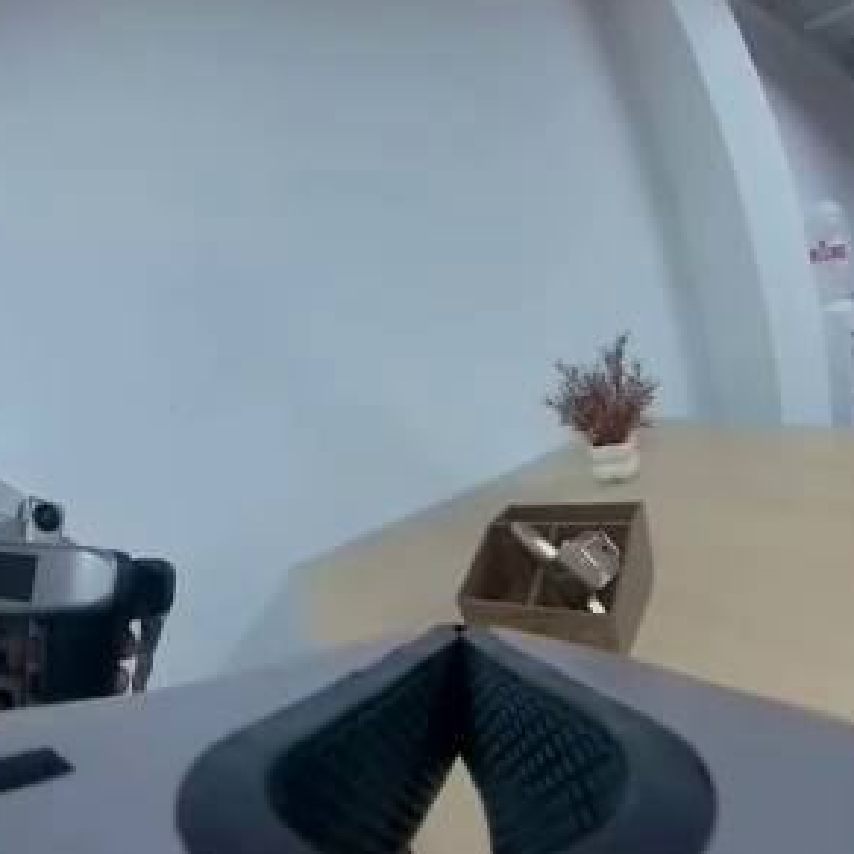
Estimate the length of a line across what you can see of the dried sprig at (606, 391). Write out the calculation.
Physical span ≈ 18.2 cm
Edge pixels: (561, 420), (643, 369)
Span in the image = √((643 - 561)² + (420 - 369)²) = 97 px
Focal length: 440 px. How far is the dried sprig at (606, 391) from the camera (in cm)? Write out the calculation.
Depth = focal length · physical span / span in the image = 440 · 18.2 / 97 = 82.6 cm
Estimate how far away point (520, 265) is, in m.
1.085
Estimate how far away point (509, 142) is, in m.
1.065
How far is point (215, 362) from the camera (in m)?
0.773
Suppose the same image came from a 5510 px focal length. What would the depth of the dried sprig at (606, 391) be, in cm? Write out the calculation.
Depth = focal length · physical span / span in the image = 5510 · 18.2 / 97 = 1033.8 cm
